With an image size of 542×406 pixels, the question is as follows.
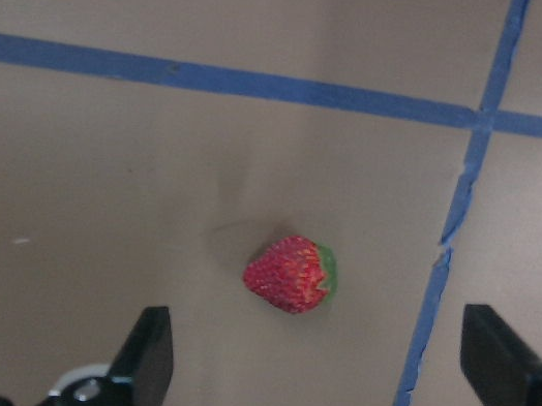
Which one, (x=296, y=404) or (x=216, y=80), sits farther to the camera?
(x=296, y=404)

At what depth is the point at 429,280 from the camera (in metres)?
0.235

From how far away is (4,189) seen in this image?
186 millimetres

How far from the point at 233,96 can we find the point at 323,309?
108mm

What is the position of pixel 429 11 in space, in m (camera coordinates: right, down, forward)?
(0.065, -0.078, 0.195)

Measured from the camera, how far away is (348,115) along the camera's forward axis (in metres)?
0.202

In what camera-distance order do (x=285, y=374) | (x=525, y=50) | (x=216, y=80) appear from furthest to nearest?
(x=285, y=374) > (x=525, y=50) > (x=216, y=80)

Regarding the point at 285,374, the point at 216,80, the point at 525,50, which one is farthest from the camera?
the point at 285,374

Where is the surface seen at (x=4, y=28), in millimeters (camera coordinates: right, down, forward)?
(-93, -61, 169)

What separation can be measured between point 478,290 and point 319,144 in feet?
0.383

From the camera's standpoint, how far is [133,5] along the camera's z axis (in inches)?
6.88

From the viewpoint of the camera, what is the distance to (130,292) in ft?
0.683

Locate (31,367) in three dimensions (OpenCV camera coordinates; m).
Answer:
(-0.103, 0.071, 0.210)

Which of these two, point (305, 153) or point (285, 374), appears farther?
point (285, 374)

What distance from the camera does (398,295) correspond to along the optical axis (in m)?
0.235

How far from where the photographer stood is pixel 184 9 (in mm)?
178

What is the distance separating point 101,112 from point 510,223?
0.193m

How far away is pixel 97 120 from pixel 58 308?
8.2 cm

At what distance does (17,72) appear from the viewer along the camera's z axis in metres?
0.174

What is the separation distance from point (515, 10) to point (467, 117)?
1.88 inches

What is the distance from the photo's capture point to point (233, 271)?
0.214 metres

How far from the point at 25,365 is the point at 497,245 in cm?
22.5

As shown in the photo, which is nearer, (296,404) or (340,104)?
(340,104)
